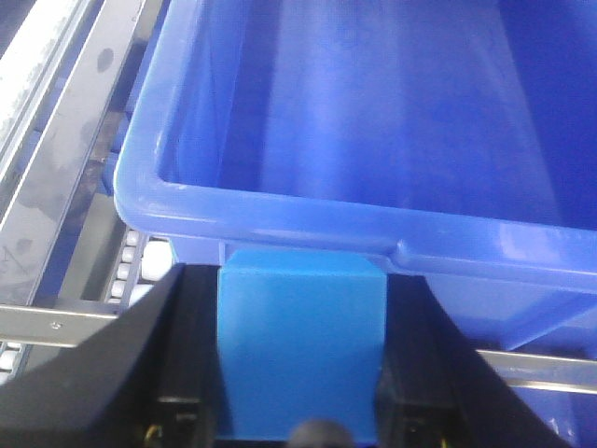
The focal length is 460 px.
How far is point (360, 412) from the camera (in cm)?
9.8
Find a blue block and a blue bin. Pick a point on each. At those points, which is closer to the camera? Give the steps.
Blue block: at (301, 315), depth ≈ 9.6 cm
Blue bin: at (415, 135), depth ≈ 45.1 cm
Compare the depths: 9.6 < 45.1
Closer to the camera: blue block
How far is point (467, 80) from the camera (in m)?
0.51
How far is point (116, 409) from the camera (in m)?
0.06
